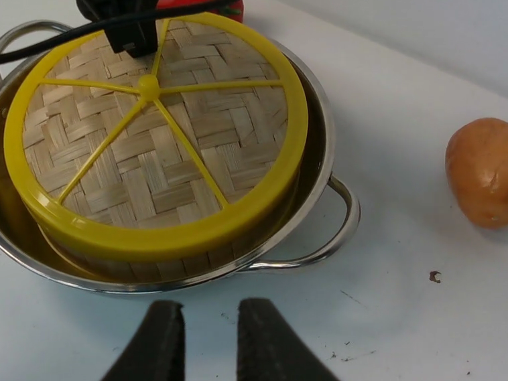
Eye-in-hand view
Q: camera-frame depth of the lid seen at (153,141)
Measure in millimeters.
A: Around 433 mm.
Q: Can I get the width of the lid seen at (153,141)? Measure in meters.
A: Around 0.219 m.
